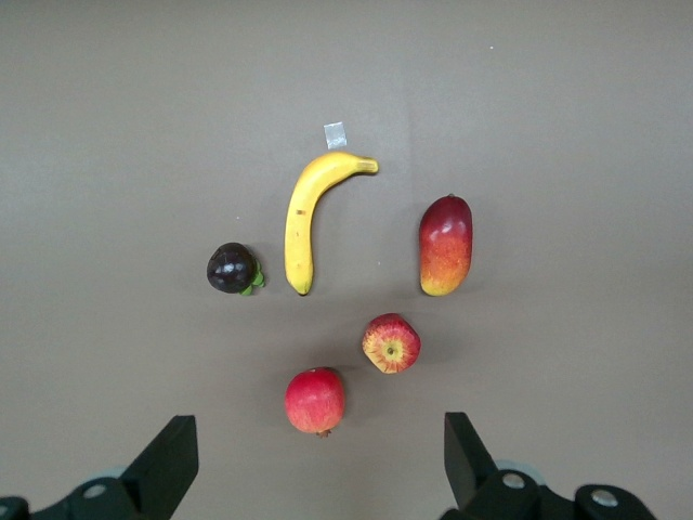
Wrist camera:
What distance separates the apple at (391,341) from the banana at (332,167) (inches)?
approx. 8.6 inches

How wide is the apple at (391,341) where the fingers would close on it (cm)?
approx. 7.1 centimeters

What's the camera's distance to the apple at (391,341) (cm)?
approx. 50.1 centimeters

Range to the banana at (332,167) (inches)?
approx. 19.7 inches

